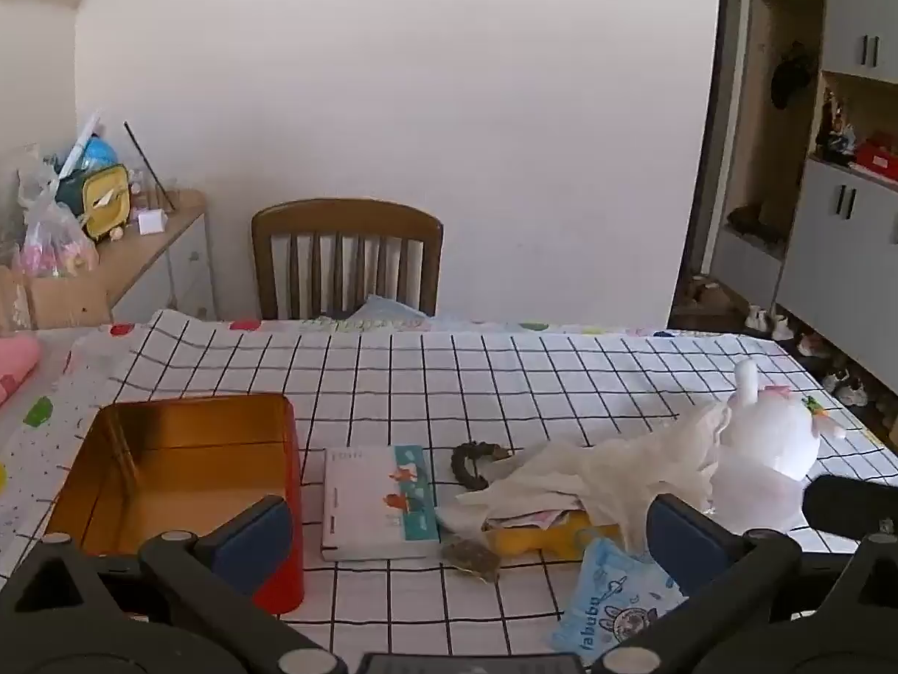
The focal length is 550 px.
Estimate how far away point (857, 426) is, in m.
0.58
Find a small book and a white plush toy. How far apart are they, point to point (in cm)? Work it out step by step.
Small book: pixel (380, 504), depth ≈ 40.8 cm
White plush toy: pixel (773, 428), depth ≈ 44.9 cm
Gap in the image plane ≈ 34.8 cm
Depth gap = 44.9 − 40.8 = 4.1 cm
Total distance = √(gap in the image plane² + depth gap²) = √(34.8² + 4.1²) = 35.0 cm
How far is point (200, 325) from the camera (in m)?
0.65
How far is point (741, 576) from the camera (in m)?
0.08
